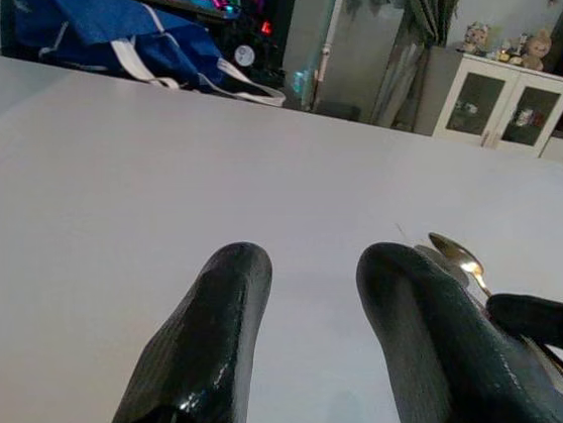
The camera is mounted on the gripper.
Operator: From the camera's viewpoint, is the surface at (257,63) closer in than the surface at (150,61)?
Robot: no
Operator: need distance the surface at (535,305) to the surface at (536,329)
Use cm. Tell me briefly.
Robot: Looks like 1.5 cm.
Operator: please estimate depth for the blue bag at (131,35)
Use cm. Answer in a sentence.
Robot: That's 72.5 cm.
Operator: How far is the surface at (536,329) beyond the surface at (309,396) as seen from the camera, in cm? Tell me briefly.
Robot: Roughly 4.5 cm farther from the camera.
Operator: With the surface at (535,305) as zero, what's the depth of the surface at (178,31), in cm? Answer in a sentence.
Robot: It's 51.5 cm deeper.
